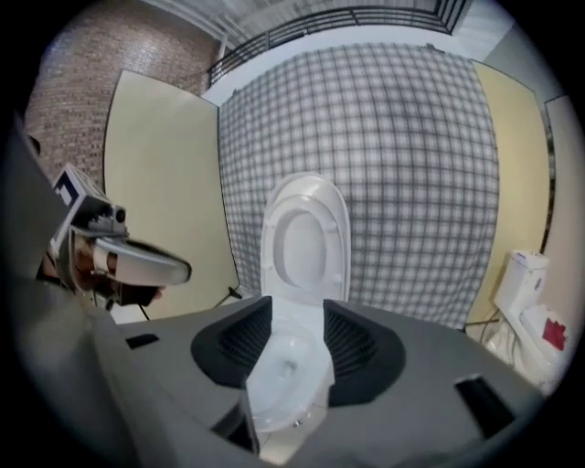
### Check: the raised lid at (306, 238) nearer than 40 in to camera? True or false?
true

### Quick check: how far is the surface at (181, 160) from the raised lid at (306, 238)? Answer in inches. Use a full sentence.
The surface at (181, 160) and the raised lid at (306, 238) are 42 in apart.

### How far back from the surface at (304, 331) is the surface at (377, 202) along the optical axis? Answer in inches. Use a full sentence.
In this image, the surface at (377, 202) is behind the surface at (304, 331) by roughly 4 in.

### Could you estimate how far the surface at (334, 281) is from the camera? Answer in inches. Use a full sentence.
Along the camera's viewing axis, the surface at (334, 281) is 19 in out.

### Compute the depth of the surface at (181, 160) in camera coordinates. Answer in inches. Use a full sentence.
The camera sees the surface at (181, 160) at a depth of 31 in.

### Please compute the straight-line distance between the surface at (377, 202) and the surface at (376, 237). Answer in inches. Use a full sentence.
From the surface at (377, 202) to the surface at (376, 237) it is 7 in.

